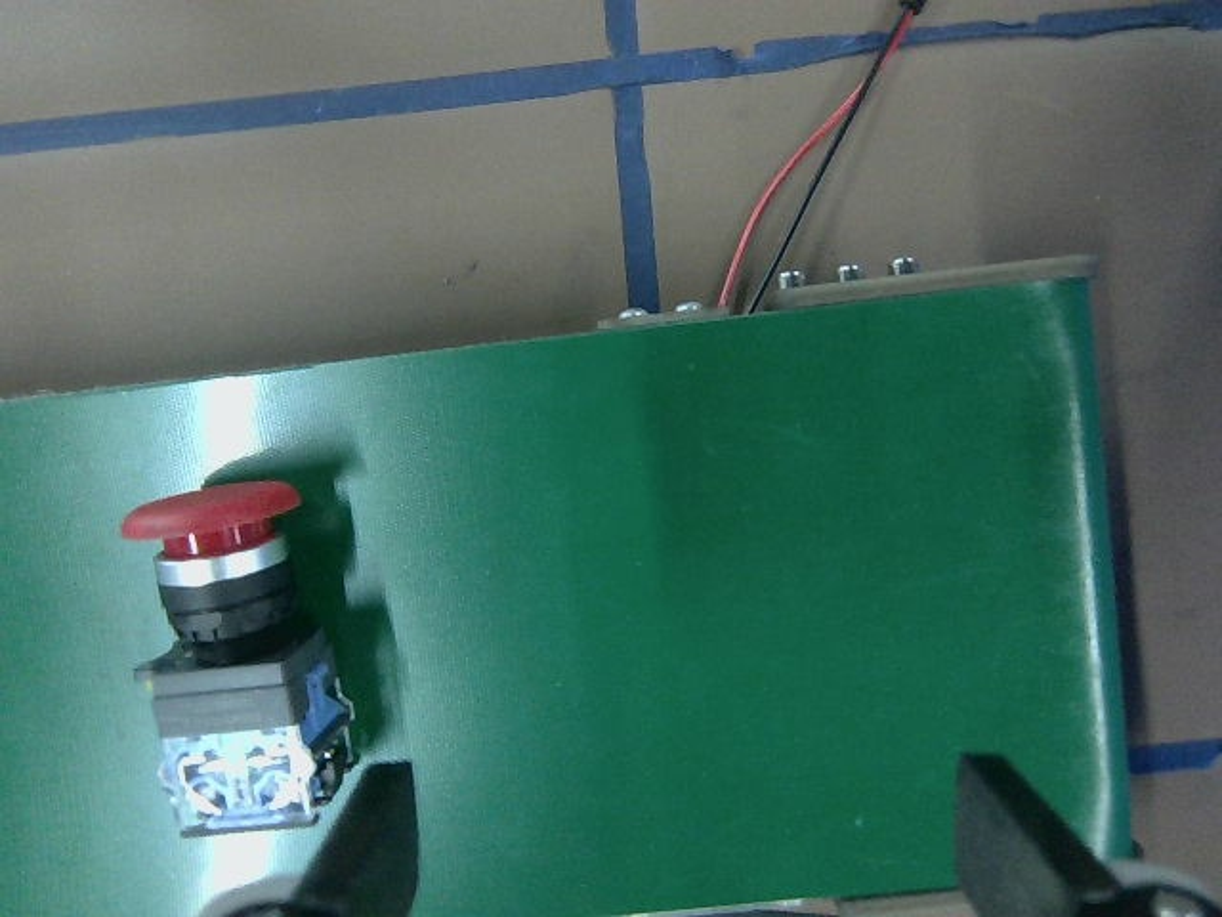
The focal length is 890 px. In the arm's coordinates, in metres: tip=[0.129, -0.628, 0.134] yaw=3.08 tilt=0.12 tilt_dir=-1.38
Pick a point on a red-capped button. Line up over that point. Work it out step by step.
Red-capped button: at (226, 516)
Spot straight below the gripper: (670, 683)
Error right in the image: about -0.105 m
Error up in the image: about 0.047 m
Image right, in the arm's axes = (cos(yaw), sin(yaw)) = (cos(3.08), sin(3.08)) = (-0.998, 0.062)
Image up, in the arm's axes = (-sin(yaw), cos(yaw)) = (-0.062, -0.998)
Move = error right * image right + error up * image up = -0.105 * (-0.998, 0.062) + 0.047 * (-0.062, -0.998) = (0.102, -0.053) m
Target = tip + move = (0.129, -0.628) + (0.102, -0.053) = (0.231, -0.681) m
Distance to move = sqrt(0.102^2 + (-0.053)^2) = 0.115 m
Lined up before moving (within 0.02 m)? 0.115 >= 0.02, so no
